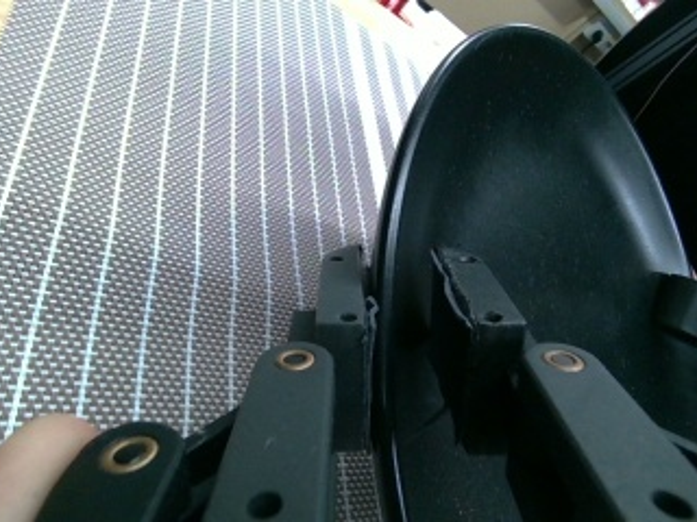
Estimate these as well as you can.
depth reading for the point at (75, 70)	15.6 centimetres
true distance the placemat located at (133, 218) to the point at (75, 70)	5.7 centimetres
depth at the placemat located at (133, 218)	14.4 centimetres
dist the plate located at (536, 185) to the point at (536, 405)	14.5 centimetres
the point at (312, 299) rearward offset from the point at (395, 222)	8.3 centimetres
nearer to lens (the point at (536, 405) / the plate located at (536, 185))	the point at (536, 405)
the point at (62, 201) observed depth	13.2 centimetres
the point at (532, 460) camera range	6.5 centimetres
